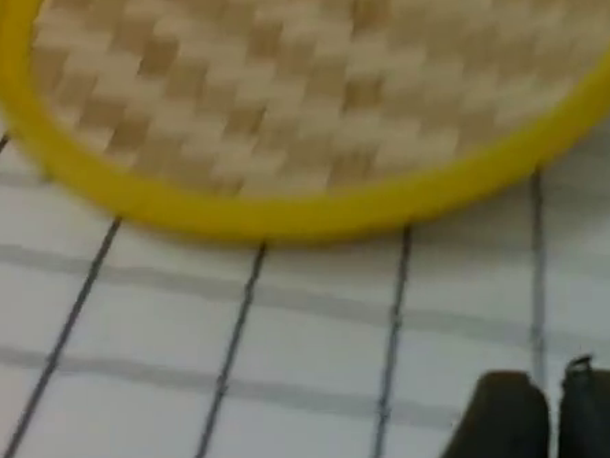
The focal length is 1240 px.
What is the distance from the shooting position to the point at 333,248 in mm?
433

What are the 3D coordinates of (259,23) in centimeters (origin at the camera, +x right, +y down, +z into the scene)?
(-1.8, -8.3, 51.0)

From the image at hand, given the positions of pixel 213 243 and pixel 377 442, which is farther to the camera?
pixel 213 243

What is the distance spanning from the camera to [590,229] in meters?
0.46

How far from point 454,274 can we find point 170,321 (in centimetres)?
9.7

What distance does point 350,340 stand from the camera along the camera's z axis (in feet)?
1.31

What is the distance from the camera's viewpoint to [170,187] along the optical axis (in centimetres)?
42.4

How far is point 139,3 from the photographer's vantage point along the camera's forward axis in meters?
0.52

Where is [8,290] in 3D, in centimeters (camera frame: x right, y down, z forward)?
(-8.8, 1.8, 40.3)

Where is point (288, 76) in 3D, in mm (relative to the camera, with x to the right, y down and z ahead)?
(-6, -59, 485)

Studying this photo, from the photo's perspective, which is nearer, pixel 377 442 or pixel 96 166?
pixel 377 442

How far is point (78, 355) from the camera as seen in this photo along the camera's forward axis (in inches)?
15.09

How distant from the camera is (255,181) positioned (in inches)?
16.82

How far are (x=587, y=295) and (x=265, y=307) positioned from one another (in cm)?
11.2

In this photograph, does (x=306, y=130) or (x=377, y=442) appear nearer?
(x=377, y=442)

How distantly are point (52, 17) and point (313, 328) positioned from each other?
0.621 ft

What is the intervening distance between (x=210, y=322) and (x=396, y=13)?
0.17 meters

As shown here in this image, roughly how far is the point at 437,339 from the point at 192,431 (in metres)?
0.09

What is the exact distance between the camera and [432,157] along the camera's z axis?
418 millimetres

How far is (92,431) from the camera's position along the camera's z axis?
1.185 feet

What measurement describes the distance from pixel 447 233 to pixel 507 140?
5.7 centimetres
